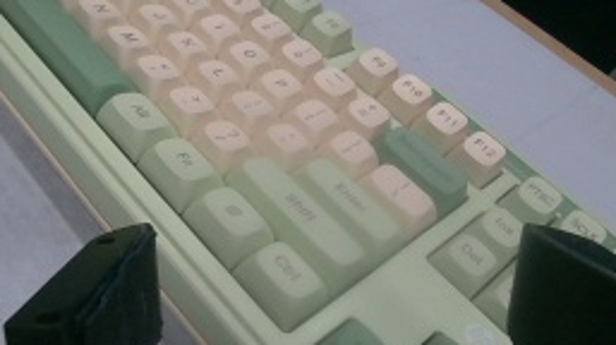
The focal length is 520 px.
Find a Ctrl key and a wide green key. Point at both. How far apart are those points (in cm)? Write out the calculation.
Ctrl key: at (274, 274), depth ~ 14.1 cm
Wide green key: at (46, 25), depth ~ 17.7 cm
Offset across the image ~ 11.5 cm
Depth offset = 17.7 - 14.1 = 3.6 cm
Distance = sqrt(offset across the image**2 + depth offset**2) = sqrt(11.5**2 + 3.6**2) = 12.1 cm
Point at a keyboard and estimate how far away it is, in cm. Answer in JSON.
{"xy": [236, 128], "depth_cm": 17.3}
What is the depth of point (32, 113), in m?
0.17
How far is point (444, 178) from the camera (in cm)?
18.3
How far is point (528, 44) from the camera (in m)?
0.40
